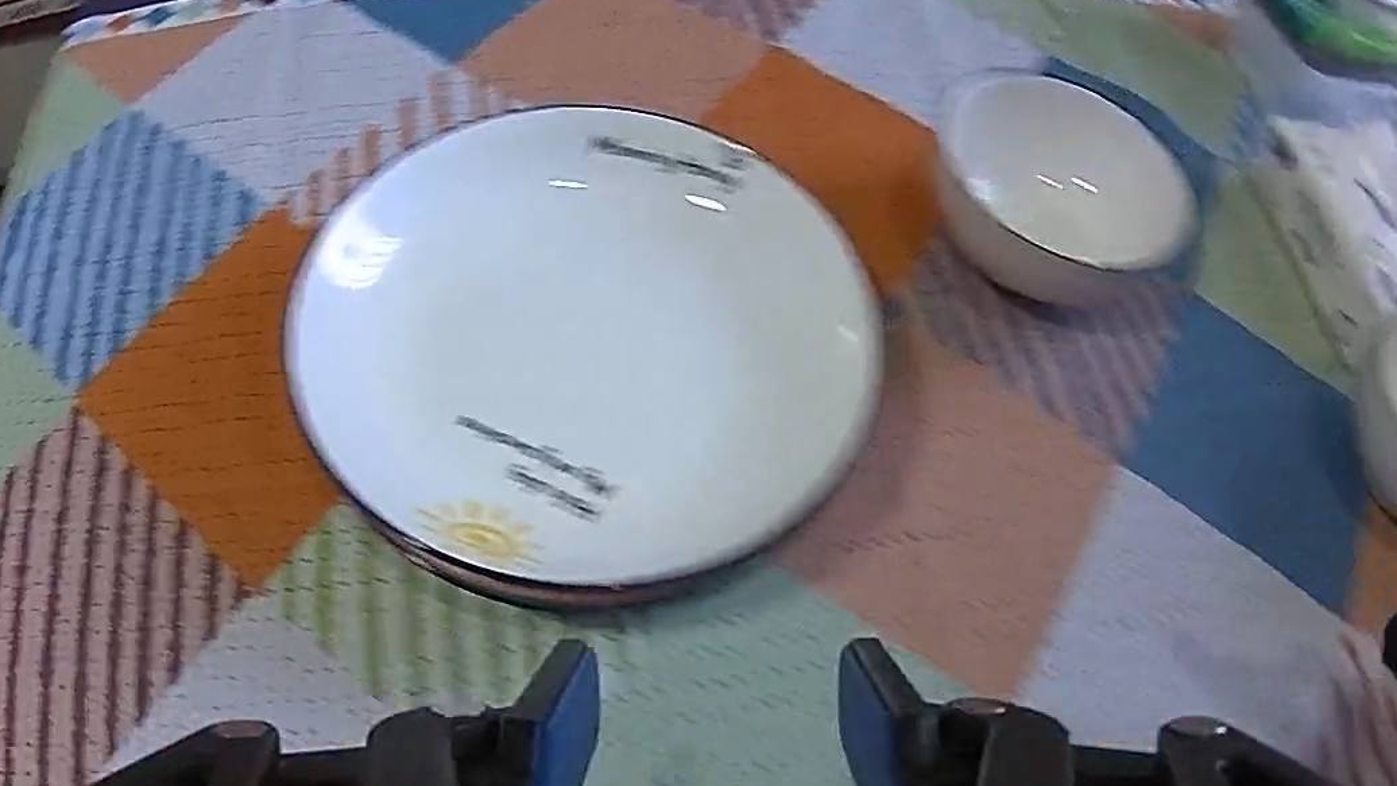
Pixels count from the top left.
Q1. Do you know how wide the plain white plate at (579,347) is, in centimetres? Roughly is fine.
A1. about 20 centimetres

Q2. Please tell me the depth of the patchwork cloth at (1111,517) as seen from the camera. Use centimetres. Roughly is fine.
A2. about 38 centimetres

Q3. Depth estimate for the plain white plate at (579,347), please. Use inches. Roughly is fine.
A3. about 15 inches

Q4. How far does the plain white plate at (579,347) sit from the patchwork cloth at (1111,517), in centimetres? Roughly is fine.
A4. about 22 centimetres

